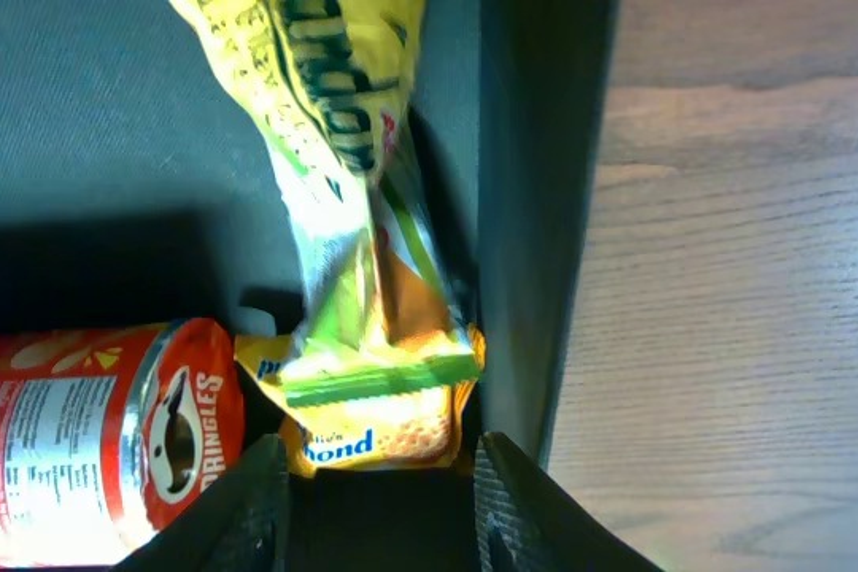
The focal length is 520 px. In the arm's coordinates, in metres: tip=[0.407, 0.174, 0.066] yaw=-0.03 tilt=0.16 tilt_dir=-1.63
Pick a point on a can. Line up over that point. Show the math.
Can: pixel (56, 436)
Spot straight below the gripper: (376, 342)
Offset right in the picture ~ -0.076 m
Offset up in the picture ~ -0.016 m
Picture right, in the arm's axes = (cos(yaw), sin(yaw)) = (cos(-0.03), sin(-0.03)) = (1.000, -0.030)
Picture up, in the arm's axes = (-sin(yaw), cos(yaw)) = (0.030, 1.000)
Move = offset right * picture right + offset up * picture up = -0.076 * (1.000, -0.030) + (-0.016) * (0.030, 1.000) = (-0.076, -0.014) m
New position = tip + move = (0.407, 0.174) + (-0.076, -0.014) = (0.331, 0.160) m
Length of the move = sqrt((-0.076)**2 + (-0.014)**2) = 0.077 m
Already lined up (within 0.02 m)? 0.077 >= 0.02, so no
